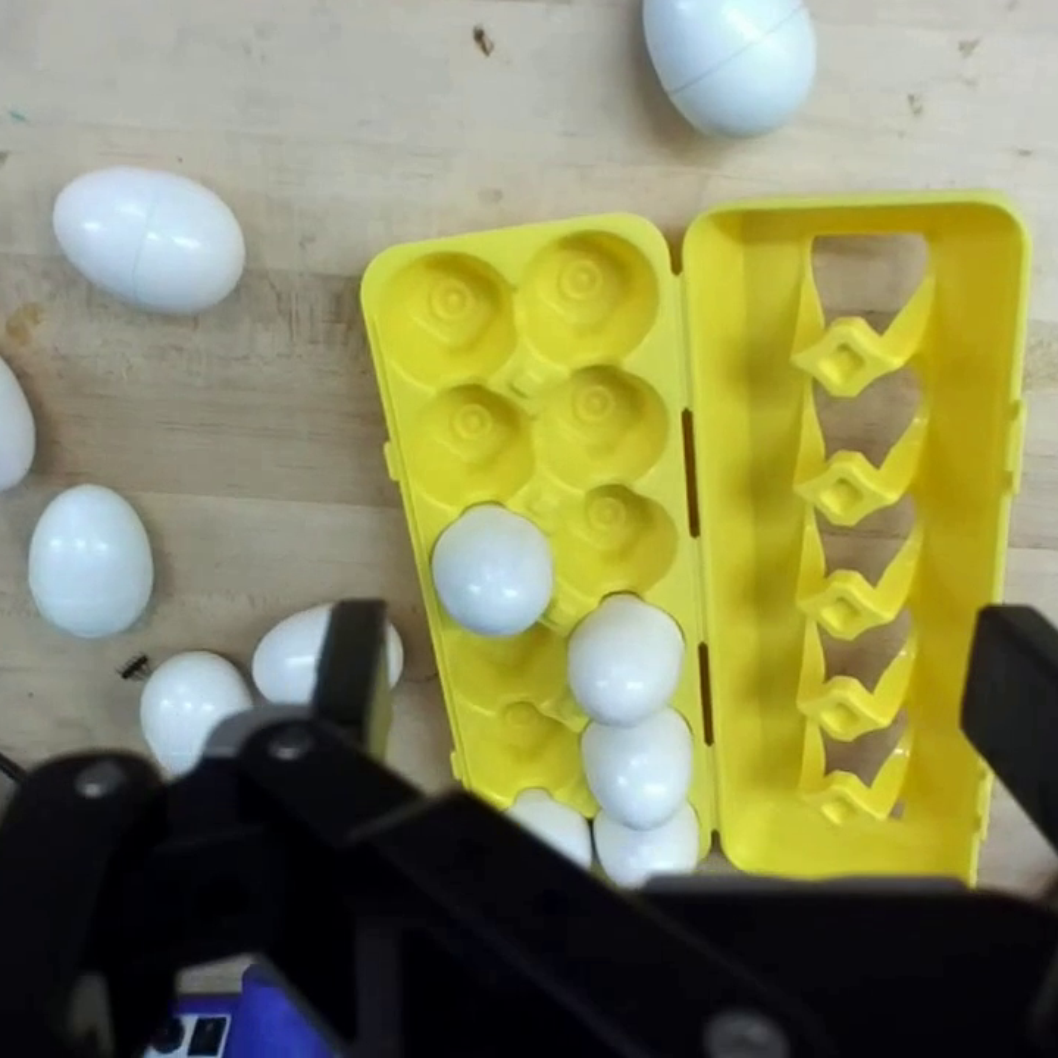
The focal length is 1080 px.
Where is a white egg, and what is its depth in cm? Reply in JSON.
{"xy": [91, 553], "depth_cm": 40.2}
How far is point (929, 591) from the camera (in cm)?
39.2
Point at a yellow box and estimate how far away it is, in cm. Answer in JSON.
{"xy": [600, 379], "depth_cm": 39.4}
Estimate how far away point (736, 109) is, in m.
0.325
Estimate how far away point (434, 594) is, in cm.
40.0
